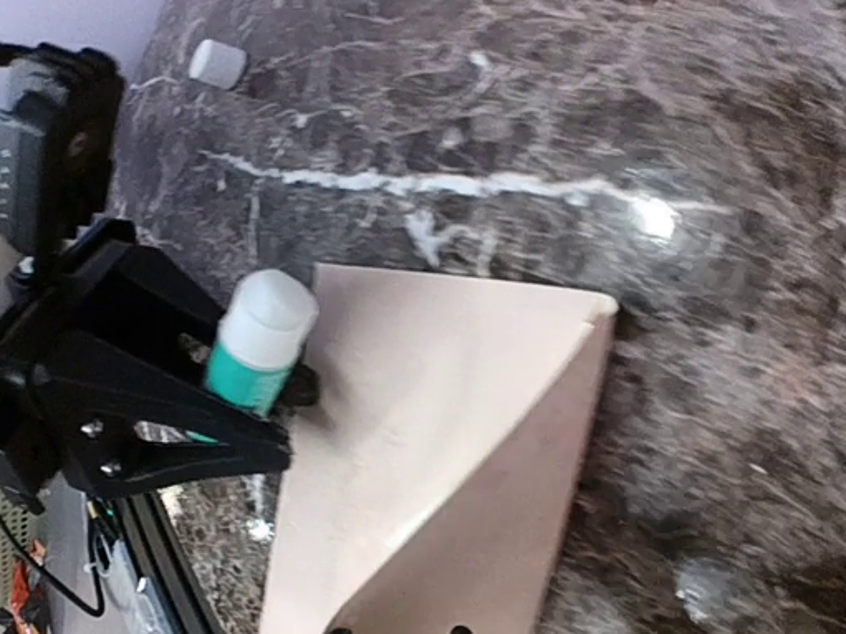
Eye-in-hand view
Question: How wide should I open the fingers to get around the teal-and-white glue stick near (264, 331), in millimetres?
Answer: approximately 22 mm

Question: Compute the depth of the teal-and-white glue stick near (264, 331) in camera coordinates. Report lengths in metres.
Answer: approximately 0.144 m

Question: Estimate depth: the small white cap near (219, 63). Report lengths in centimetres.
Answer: approximately 26.1 cm

